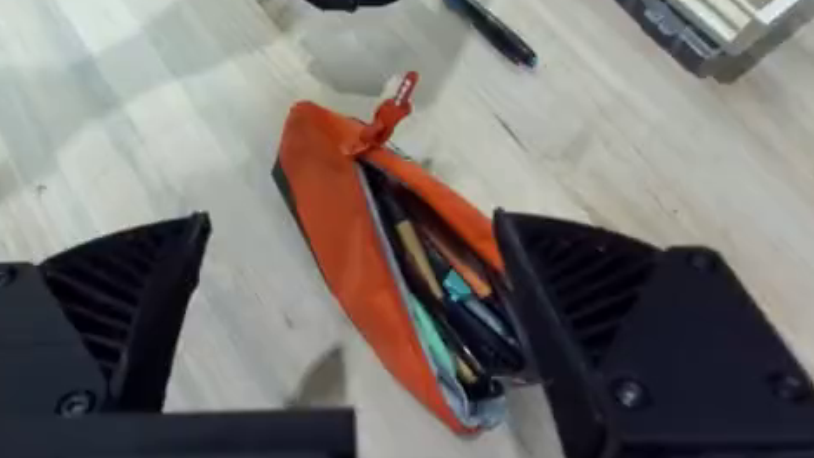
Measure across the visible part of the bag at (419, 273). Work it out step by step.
Actual span: about 20.1 cm
Edges: (340, 115), (494, 423)
Apparent span = sqrt((494 - 340)^2 + (423 - 115)^2) = 344 px
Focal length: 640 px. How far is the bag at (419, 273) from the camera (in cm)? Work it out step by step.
Depth = focal length * actual span / apparent span = 640 * 20.1 / 344 = 37.4 cm
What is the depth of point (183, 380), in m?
0.43
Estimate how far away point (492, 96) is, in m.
0.48
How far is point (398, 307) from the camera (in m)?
0.35
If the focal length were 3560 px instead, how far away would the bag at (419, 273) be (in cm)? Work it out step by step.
Depth = focal length * actual span / apparent span = 3560 * 20.1 / 344 = 208.0 cm
